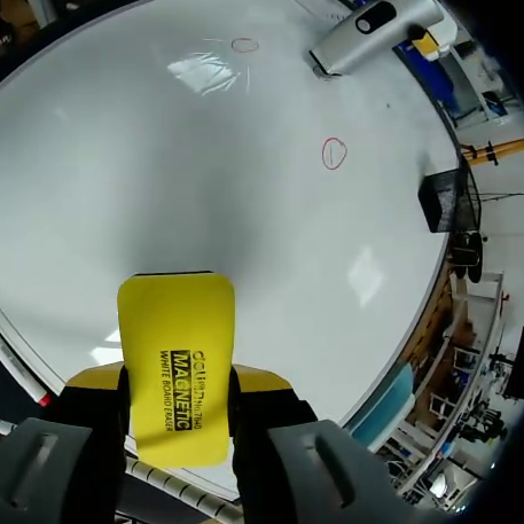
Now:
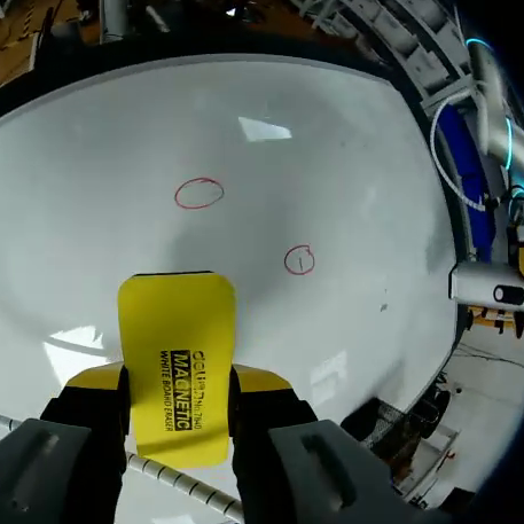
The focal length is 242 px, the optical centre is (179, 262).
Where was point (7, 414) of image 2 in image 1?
hidden
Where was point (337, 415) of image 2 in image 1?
[412, 189]
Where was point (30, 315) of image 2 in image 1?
[163, 142]
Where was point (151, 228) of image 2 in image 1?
[230, 63]
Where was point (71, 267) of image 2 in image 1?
[187, 94]
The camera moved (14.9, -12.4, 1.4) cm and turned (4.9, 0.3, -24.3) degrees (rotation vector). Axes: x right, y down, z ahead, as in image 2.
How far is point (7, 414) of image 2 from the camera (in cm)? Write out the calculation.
Same point in image 1: hidden, so can't triangulate
Estimated depth ≈ 16.4 cm
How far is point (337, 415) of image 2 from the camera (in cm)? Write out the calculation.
Same point in image 1: (412, 189)
Lens distortion: too large to triangulate
Estimated depth ≈ 19.7 cm
